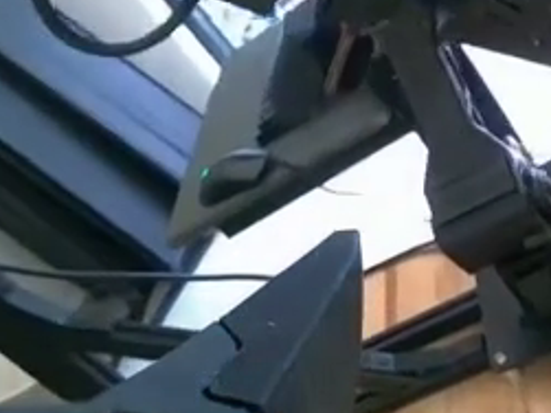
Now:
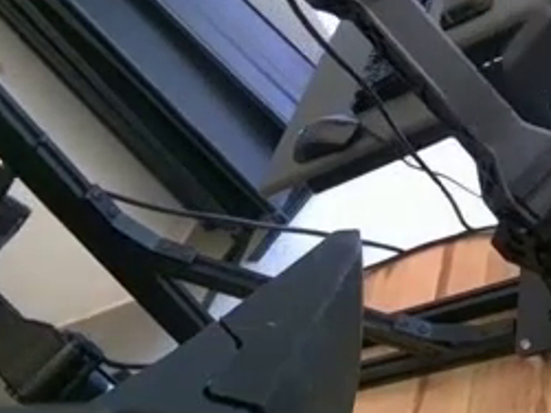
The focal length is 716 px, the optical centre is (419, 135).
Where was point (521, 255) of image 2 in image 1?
[480, 264]
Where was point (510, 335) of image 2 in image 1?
[480, 351]
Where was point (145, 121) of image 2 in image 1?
[15, 192]
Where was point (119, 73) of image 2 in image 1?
out of view
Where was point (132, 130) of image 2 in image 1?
[0, 204]
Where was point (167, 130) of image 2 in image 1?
[41, 198]
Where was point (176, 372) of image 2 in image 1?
on the gripper
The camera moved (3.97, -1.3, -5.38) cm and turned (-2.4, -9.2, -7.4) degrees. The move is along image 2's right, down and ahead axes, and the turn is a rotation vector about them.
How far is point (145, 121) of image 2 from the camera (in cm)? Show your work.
Same point in image 1: (15, 192)
Lens distortion: small
Without the rotation = (15, 192) rotated by (2.4, 9.2, 7.4) degrees = (153, 117)
Shift in x = 153 − 145 = 8 px, too small to triangulate
Depth ≈ 295.3 cm
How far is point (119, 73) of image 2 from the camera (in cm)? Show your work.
Same point in image 1: out of view, so can't triangulate
Depth ≈ 286.4 cm
